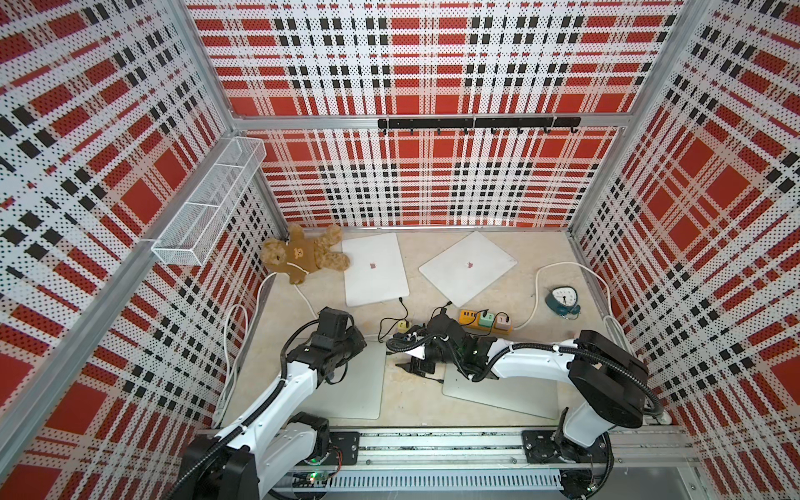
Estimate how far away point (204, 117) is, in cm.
81.8
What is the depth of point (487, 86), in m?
0.851
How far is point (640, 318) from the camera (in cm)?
92.3
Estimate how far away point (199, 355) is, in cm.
79.4
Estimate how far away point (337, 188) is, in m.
1.145
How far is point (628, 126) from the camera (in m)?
0.915
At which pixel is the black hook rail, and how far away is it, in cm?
(439, 124), 89.7 cm
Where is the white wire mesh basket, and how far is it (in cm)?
(189, 238), 69.5 cm
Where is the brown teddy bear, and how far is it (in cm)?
(298, 255), 104.7 cm
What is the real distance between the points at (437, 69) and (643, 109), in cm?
59.3
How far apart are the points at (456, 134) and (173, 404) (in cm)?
104.0
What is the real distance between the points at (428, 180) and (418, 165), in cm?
7.8
